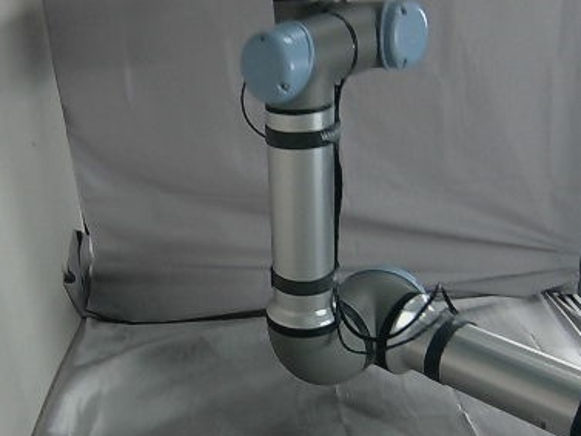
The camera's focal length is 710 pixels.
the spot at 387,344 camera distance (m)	0.9
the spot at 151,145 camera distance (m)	1.3
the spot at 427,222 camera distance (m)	1.4
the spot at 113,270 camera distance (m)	1.3
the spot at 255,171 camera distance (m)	1.3
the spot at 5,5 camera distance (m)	1.1
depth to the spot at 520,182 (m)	1.4
